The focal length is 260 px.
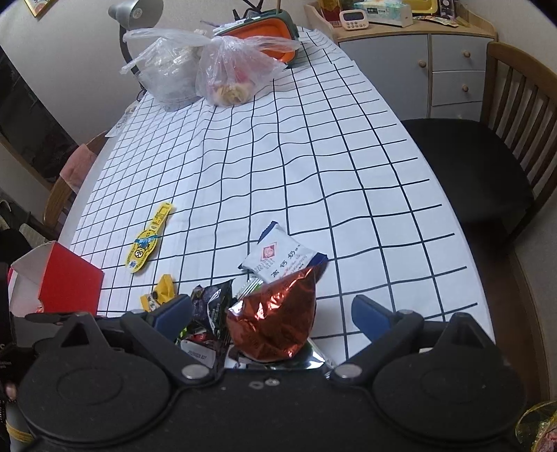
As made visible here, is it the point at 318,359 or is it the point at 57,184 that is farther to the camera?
the point at 57,184

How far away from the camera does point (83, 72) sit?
27.88 inches

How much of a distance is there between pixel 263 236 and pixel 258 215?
0.043 meters

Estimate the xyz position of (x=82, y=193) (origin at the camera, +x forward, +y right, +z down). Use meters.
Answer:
(0.562, -0.524, -0.119)

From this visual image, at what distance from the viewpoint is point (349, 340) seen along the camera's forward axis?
0.675ft

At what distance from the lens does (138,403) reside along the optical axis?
0.041 m

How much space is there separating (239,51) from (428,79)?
1.927ft

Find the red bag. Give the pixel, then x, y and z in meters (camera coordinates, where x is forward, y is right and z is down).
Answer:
[274, 323], at (0.168, 0.001, 0.059)

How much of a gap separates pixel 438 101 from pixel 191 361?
945mm

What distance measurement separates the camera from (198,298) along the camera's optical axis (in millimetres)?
232

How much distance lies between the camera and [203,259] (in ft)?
0.998

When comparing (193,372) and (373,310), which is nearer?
(193,372)

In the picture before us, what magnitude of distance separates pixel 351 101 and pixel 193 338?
0.409 metres

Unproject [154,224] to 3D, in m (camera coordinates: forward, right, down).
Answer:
(0.355, -0.177, -0.017)

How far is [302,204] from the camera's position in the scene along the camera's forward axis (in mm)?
297

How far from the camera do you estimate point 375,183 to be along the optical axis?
27.9 centimetres

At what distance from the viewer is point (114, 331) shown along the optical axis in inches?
2.88

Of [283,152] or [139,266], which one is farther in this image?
[283,152]
